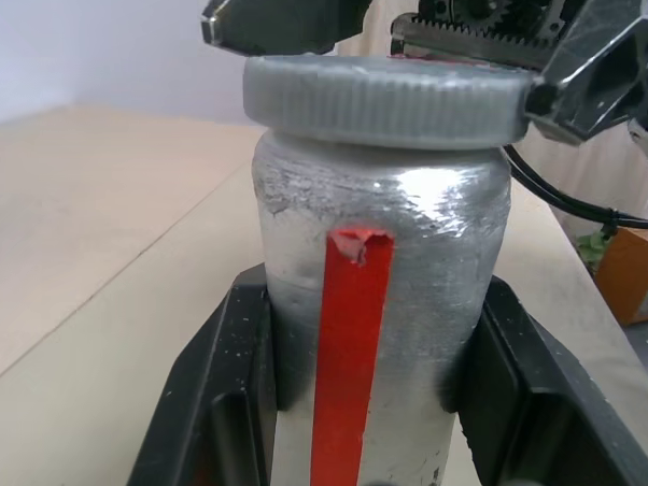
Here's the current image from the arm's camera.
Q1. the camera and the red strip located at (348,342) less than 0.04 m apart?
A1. No

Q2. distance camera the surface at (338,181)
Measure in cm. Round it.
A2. Roughly 6 cm

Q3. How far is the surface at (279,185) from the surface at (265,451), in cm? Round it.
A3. Roughly 4 cm

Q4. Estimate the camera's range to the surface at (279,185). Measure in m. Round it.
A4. Roughly 0.06 m

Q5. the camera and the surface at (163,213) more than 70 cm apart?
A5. No

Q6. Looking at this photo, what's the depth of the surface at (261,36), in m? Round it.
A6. Roughly 0.08 m

